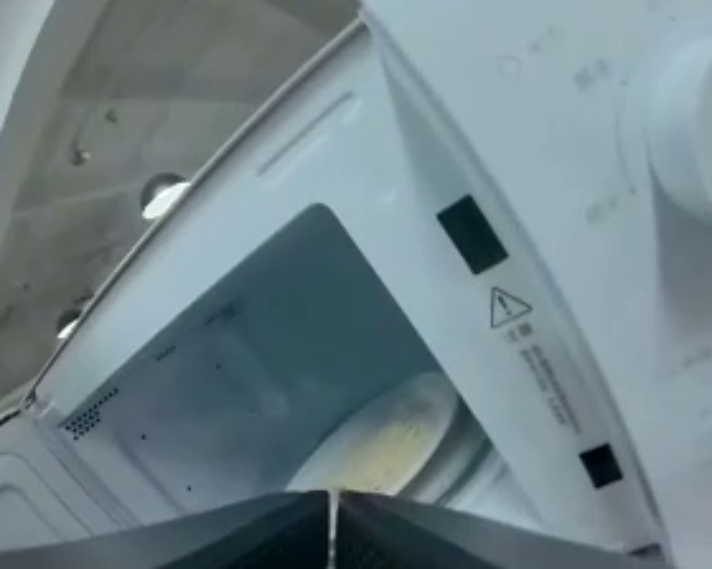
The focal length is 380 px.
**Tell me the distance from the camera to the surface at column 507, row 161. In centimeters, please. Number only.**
6.8

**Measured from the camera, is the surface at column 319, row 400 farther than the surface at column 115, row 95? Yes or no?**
no

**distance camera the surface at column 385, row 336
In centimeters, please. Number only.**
40.4

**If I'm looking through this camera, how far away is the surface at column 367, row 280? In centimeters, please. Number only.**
38.8

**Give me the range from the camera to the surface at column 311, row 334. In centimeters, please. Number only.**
43.2

